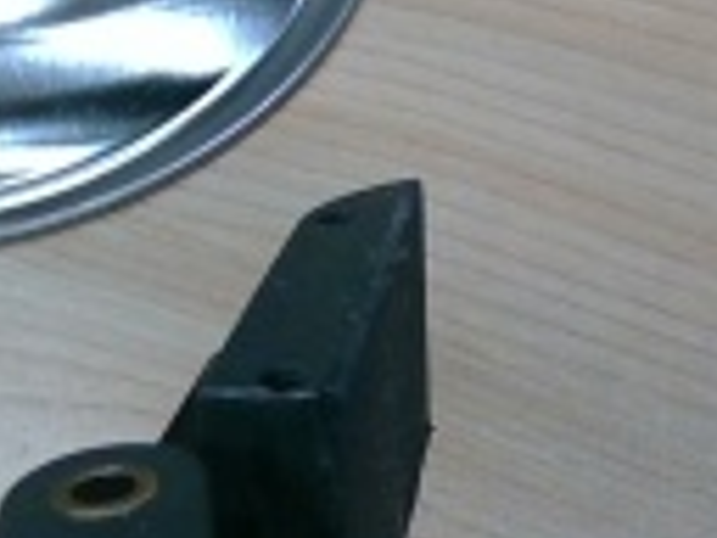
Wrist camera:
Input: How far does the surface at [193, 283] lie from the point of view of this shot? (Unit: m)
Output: Roughly 0.207 m
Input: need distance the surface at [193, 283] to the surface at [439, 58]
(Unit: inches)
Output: Roughly 2.4 in
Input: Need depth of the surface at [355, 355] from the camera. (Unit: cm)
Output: Roughly 8.0 cm
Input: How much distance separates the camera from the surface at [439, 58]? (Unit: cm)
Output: Roughly 22.5 cm
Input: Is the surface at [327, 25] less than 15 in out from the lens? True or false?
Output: True
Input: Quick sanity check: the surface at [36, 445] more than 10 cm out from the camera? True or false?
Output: True
